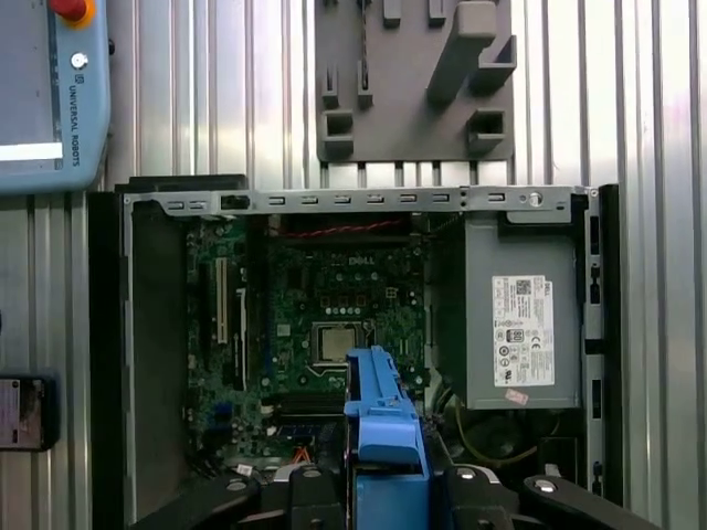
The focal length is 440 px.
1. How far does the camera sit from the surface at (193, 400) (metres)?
Approximately 0.45 metres.
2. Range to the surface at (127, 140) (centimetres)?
Roughly 46 centimetres.
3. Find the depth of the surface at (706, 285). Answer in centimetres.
Maybe 46 centimetres.
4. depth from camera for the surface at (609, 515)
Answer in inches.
Looks like 4 inches.
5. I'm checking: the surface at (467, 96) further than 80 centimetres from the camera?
No.
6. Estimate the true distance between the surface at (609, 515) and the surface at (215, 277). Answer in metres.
Somewhere around 0.41 metres.
